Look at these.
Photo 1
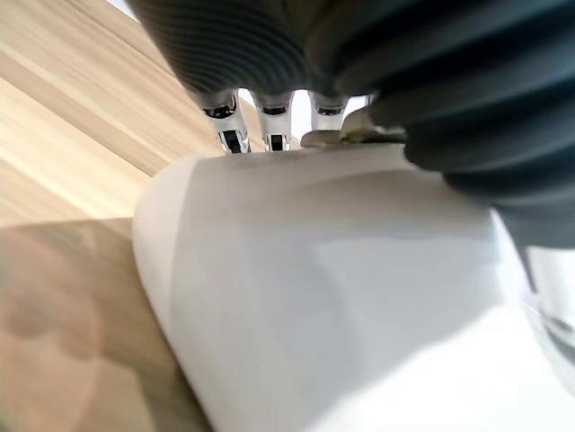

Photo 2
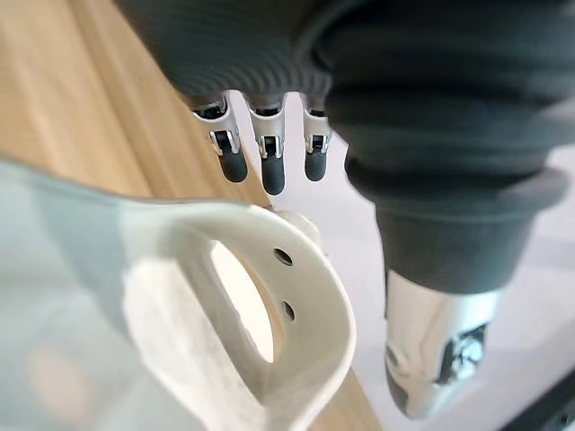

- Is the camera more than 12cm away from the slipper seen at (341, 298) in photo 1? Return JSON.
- {"result": false}
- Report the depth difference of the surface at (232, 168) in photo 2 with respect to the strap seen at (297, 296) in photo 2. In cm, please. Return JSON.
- {"result_cm": 5.0}
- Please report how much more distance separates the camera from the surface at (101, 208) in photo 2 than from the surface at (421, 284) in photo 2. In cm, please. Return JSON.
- {"result_cm": 2.9}
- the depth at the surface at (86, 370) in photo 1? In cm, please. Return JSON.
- {"result_cm": 7.3}
